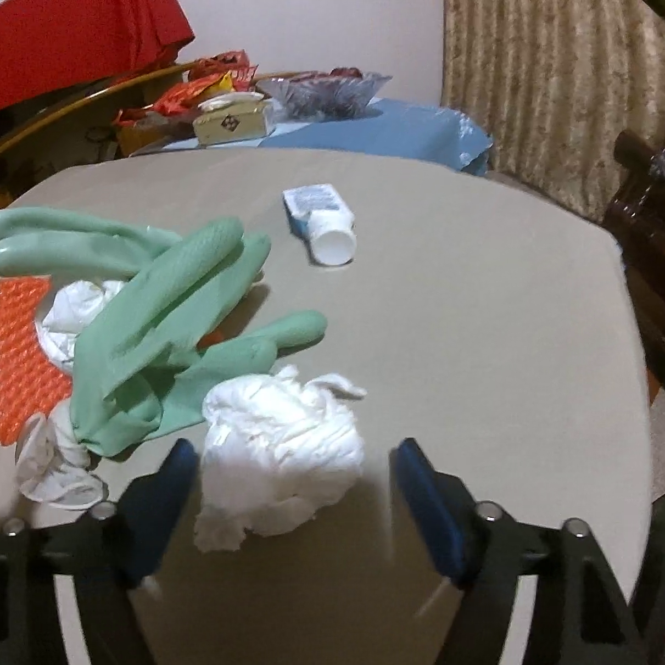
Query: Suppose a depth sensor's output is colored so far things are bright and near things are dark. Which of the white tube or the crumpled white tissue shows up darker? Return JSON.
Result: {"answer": "the crumpled white tissue"}
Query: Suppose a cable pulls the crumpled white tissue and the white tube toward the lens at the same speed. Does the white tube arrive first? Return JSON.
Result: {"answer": "no"}
